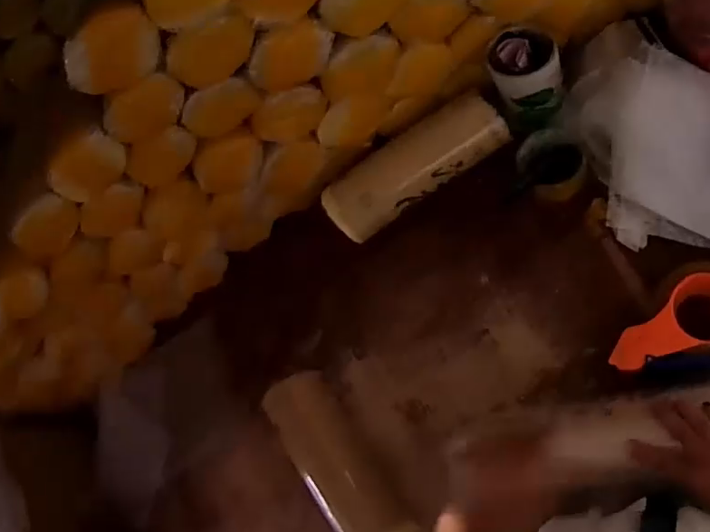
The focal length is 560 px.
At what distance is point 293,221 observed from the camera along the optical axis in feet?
2.652

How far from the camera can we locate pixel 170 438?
0.843m

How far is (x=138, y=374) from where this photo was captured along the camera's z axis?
892 millimetres

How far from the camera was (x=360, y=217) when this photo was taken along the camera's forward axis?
68.0cm

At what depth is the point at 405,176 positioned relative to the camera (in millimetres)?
689

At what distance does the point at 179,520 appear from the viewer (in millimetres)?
796

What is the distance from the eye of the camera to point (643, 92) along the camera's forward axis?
53.6cm

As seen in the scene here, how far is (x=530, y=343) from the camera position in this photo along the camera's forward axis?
0.613 m

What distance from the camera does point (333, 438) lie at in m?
0.647
